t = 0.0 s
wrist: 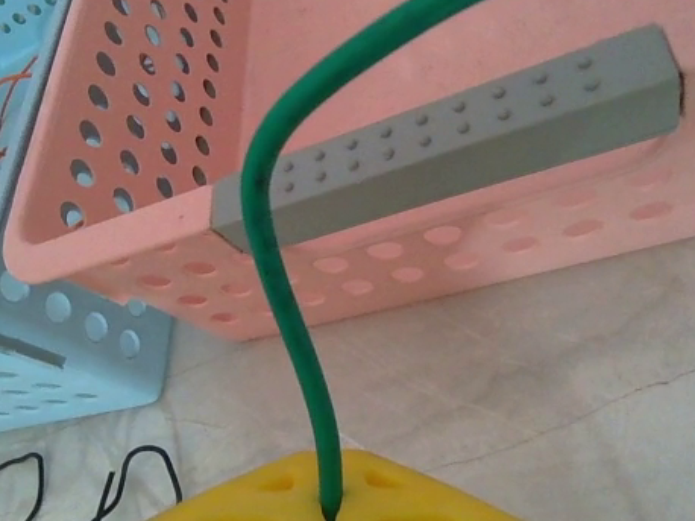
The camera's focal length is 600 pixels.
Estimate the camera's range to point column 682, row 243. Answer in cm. I'd estimate 15 cm.
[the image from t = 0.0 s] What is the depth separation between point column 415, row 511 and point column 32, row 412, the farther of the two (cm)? Close to 14 cm.
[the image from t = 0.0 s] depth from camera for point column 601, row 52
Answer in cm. Roughly 9 cm from the viewpoint.
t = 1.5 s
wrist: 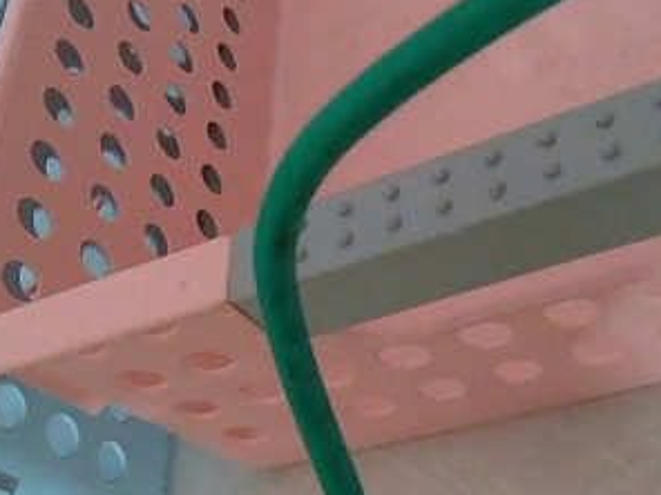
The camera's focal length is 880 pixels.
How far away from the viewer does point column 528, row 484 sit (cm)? Depth: 16 cm.
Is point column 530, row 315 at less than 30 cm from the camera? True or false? true
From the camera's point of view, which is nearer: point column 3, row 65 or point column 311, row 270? Going with point column 311, row 270.
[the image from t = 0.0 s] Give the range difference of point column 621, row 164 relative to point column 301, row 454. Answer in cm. By about 3 cm.
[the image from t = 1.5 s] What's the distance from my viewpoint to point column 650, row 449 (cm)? Maybe 16 cm.
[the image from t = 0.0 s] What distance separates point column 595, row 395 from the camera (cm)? Its depth is about 15 cm.
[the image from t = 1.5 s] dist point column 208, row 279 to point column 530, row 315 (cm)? Around 5 cm.
